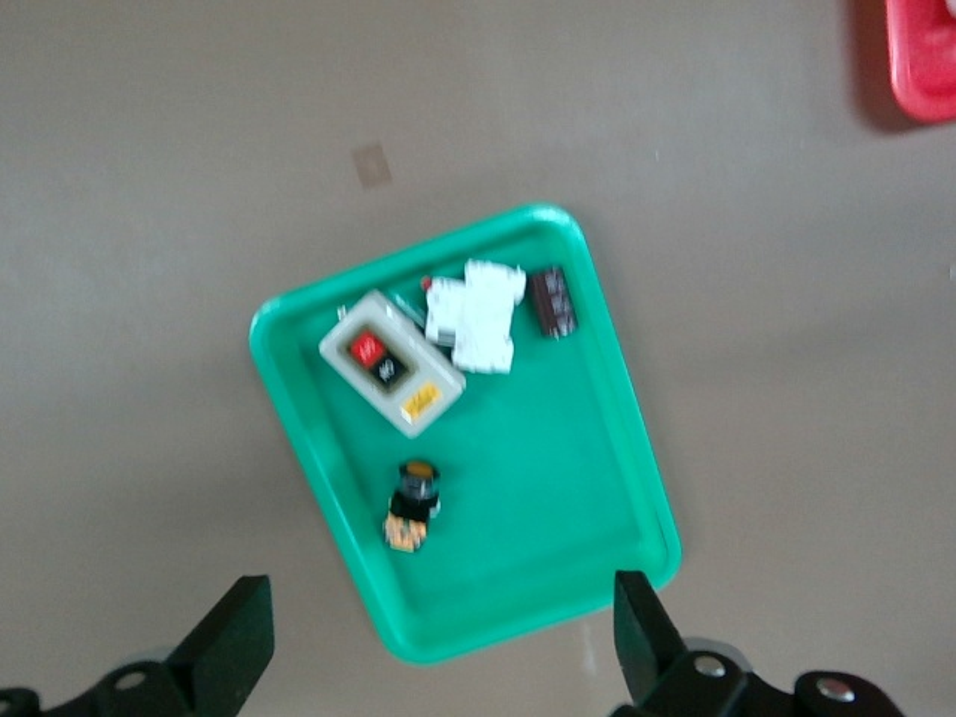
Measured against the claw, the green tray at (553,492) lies right.
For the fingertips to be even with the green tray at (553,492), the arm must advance 319mm.
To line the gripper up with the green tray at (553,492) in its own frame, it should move 69mm to the right and 73mm down.
